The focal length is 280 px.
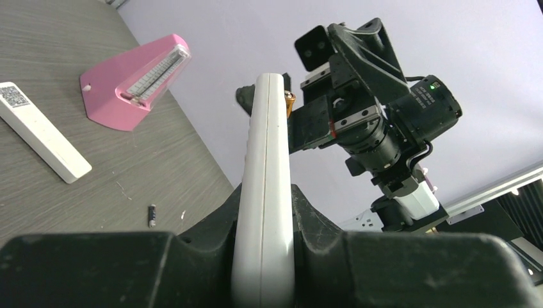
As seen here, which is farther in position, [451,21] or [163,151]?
[451,21]

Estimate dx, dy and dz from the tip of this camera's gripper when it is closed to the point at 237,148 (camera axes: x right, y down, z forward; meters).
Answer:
(-0.100, -0.037, 0.697)

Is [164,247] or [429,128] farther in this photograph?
[429,128]

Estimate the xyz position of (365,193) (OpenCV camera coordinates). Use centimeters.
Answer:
(28.9, 11.8, 84.5)

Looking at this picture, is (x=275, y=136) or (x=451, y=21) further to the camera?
(x=451, y=21)

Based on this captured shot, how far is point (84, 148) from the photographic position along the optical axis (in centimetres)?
43.9

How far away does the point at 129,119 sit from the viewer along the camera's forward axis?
52.5cm

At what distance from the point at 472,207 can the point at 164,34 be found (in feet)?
3.59

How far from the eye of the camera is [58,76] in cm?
46.8

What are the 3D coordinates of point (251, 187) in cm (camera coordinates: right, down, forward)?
(-0.6, 1.1, 9.0)

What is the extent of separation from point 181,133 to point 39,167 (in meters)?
0.39

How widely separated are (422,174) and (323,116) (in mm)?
203

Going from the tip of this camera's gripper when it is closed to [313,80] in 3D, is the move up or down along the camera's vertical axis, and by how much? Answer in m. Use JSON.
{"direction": "up", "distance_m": 0.100}

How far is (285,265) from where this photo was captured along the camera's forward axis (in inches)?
2.74

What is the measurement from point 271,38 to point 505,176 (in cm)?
77.8

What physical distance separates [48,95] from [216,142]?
1.503 feet

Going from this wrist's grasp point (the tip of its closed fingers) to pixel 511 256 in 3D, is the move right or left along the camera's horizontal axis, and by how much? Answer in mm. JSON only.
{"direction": "right", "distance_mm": 32}

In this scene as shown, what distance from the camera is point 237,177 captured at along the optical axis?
2.838ft

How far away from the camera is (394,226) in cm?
53.7

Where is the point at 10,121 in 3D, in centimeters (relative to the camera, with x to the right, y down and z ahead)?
(-33.4, -4.2, 35.1)

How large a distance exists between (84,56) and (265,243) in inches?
25.49

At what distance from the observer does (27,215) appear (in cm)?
32.1

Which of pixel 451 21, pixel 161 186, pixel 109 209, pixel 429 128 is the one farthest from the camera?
pixel 451 21

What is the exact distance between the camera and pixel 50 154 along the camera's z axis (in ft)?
1.20

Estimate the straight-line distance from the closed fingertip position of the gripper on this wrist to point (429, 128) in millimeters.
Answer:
226

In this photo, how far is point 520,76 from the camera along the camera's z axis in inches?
28.60

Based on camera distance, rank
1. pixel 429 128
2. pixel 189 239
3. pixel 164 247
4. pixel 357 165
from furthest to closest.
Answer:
1. pixel 357 165
2. pixel 429 128
3. pixel 189 239
4. pixel 164 247
